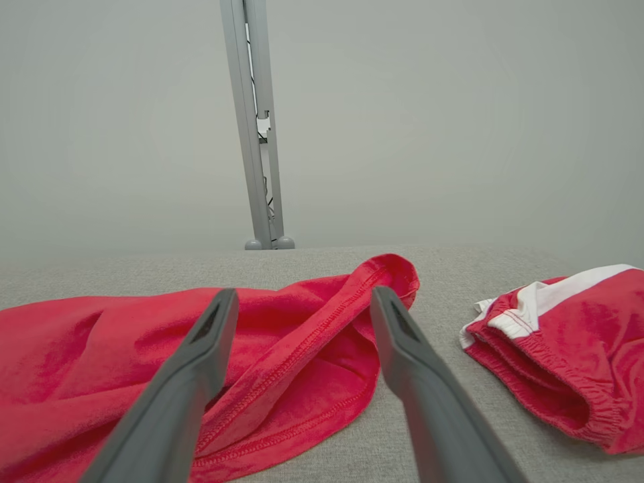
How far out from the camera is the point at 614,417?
175mm

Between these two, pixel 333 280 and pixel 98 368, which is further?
pixel 333 280

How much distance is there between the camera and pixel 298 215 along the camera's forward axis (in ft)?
2.370

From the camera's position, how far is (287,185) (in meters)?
0.694

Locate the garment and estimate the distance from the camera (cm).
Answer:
[139,361], 17.4 cm

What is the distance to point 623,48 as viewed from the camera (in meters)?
0.602

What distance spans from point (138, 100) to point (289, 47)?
29.0cm

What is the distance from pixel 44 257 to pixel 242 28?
66.8 cm

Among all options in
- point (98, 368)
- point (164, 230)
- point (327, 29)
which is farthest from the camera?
point (164, 230)

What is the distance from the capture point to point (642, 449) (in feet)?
0.633

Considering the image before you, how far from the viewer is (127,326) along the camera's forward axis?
0.613ft

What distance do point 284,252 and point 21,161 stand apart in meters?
0.627

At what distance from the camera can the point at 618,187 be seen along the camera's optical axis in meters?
0.711

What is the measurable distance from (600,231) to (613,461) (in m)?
0.729

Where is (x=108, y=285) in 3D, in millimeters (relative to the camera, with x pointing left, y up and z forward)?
(241, -49, 354)

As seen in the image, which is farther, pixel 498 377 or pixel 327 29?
pixel 327 29

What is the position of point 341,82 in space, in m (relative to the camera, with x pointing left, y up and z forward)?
(-0.032, 0.282, 0.616)

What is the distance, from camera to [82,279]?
1.214 feet
